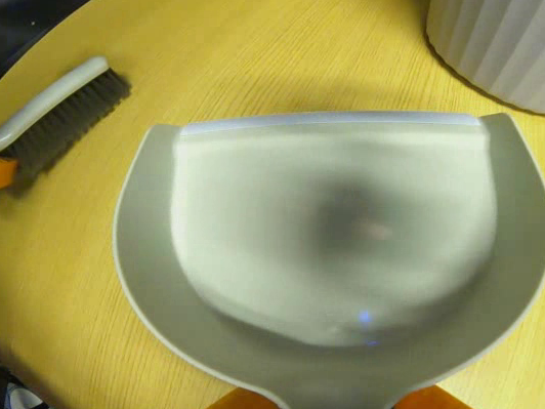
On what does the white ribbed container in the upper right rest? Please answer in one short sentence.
The white ribbed container rests on a yellowish surface with a wood grain.
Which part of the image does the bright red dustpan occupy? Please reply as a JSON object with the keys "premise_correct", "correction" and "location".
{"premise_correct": false, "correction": "The dustpan is pale grey-white, not bright red.", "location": "centre and lower part of the image, extending to the right"}
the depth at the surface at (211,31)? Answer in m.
0.30
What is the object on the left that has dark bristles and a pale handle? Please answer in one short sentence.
It is a hand brush.
